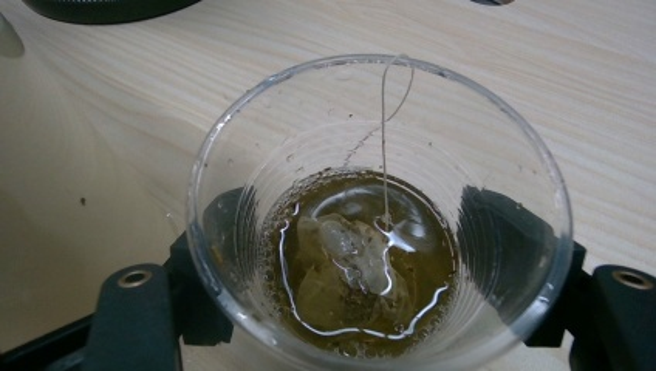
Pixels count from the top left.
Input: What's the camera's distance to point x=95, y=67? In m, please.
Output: Approximately 0.228 metres.
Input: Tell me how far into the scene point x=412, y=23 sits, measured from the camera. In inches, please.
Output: The depth is 10.0 inches.
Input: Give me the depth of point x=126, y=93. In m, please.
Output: About 0.213 metres.
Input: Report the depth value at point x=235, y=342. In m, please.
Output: Point x=235, y=342 sits about 0.134 metres away.
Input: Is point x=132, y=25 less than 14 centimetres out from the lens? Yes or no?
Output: no
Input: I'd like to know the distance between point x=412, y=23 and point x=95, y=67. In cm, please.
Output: roughly 22.9 centimetres
